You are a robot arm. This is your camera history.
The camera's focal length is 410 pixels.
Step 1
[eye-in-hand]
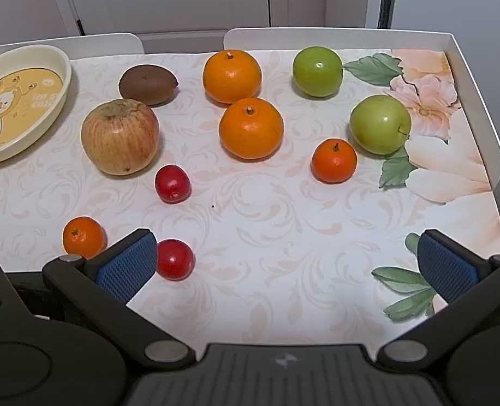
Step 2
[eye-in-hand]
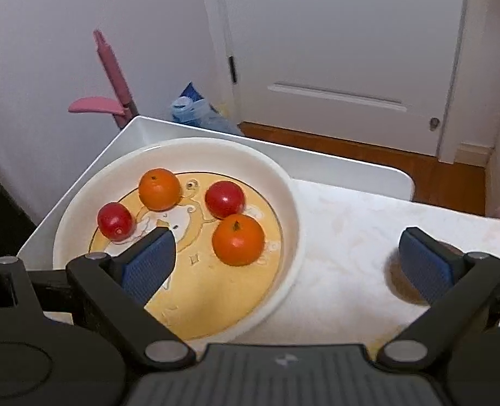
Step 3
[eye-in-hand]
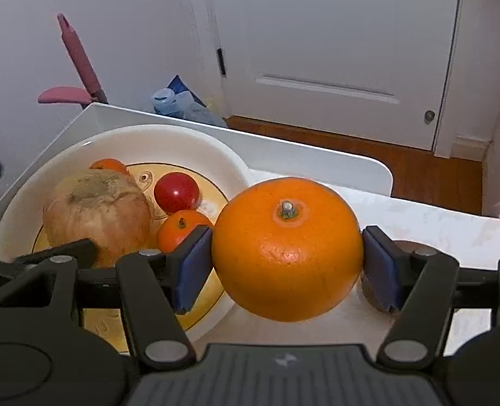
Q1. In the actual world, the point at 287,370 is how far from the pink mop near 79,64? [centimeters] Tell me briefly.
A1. Best guess: 49.9 centimeters.

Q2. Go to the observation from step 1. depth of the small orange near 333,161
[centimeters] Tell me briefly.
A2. Estimated at 33.4 centimeters.

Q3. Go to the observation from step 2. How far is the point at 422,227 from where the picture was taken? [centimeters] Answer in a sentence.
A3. It's 30.5 centimeters away.

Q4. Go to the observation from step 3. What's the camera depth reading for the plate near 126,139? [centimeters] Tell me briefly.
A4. Depth: 32.1 centimeters.

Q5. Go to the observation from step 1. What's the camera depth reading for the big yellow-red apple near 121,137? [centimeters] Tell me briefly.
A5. Maybe 32.7 centimeters.

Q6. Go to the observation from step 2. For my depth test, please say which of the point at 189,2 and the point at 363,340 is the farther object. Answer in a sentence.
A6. The point at 189,2 is the farther one.

